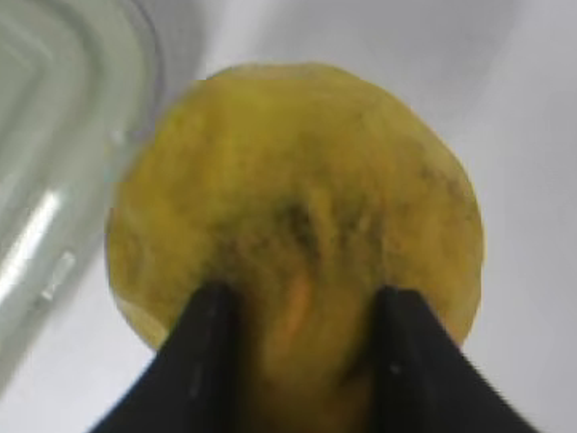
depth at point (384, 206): 12.6cm
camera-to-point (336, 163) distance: 12.5cm
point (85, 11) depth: 23.8cm
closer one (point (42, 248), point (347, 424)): point (347, 424)
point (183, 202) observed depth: 13.2cm
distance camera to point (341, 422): 10.7cm
